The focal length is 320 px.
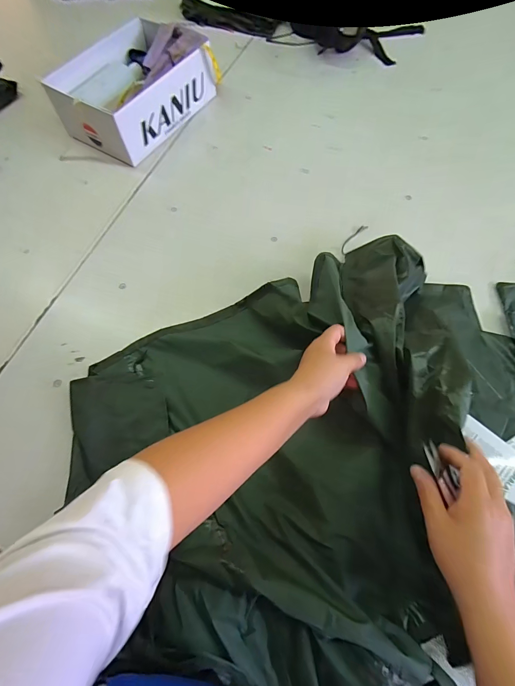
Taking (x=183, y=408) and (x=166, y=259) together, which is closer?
(x=183, y=408)

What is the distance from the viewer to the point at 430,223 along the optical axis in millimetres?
697

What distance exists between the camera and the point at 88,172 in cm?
80.2

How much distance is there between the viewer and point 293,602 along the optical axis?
0.362m

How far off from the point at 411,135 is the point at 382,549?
91.3 cm

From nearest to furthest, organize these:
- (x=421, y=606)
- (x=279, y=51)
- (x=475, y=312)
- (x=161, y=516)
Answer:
(x=161, y=516) < (x=421, y=606) < (x=475, y=312) < (x=279, y=51)

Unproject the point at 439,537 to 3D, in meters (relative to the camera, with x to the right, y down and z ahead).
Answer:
(0.171, 0.184, 0.298)

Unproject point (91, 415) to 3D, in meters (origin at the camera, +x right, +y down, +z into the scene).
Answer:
(-0.268, 0.118, 0.510)

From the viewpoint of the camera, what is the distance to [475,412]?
0.498 meters

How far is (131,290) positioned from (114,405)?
24.1 centimetres

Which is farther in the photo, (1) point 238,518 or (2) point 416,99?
(2) point 416,99

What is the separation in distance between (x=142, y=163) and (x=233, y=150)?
23.3 centimetres

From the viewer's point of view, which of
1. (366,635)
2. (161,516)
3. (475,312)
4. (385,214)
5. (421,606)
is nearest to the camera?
(161,516)

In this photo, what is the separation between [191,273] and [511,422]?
24.62 inches

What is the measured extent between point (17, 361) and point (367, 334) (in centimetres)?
61.3

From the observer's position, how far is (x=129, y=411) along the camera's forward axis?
1.732 ft

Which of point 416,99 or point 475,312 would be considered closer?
point 475,312

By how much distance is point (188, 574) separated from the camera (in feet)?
1.372

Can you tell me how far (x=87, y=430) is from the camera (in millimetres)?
506

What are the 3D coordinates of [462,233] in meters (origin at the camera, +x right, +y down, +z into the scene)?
(0.447, -0.239, 0.687)

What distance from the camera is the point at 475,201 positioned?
28.42 inches

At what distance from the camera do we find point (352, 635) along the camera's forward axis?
1.150ft

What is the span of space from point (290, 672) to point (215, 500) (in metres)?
0.280
